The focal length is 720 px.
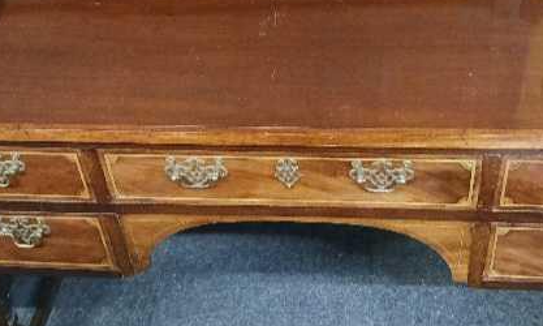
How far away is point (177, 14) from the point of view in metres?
1.13

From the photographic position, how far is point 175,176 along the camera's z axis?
39.3 inches

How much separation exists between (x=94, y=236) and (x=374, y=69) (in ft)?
1.61

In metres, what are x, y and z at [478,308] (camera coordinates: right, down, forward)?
(0.46, 0.32, 1.55)

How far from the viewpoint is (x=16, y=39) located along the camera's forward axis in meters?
1.12

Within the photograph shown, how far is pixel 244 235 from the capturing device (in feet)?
5.80

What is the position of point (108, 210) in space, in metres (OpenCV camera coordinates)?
(-0.24, 0.07, 1.07)

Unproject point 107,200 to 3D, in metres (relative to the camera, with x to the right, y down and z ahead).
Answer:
(-0.23, 0.05, 1.05)

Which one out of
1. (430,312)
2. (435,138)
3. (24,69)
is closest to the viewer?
(435,138)

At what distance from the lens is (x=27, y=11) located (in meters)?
1.18

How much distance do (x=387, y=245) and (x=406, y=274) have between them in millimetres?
98

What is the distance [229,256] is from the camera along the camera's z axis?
1730 millimetres

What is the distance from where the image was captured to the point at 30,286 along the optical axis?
5.34ft

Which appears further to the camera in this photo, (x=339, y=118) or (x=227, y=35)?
(x=227, y=35)

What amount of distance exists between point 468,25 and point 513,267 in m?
0.37

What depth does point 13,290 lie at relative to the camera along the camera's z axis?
1594 millimetres

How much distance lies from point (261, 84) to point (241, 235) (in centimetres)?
84

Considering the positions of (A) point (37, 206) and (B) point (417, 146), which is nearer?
(B) point (417, 146)

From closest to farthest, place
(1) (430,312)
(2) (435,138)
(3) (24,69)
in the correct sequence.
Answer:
(2) (435,138) → (3) (24,69) → (1) (430,312)

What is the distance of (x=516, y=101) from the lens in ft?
2.97

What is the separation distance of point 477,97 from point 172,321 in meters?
0.94

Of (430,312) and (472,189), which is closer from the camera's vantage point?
(472,189)

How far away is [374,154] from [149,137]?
0.95 feet
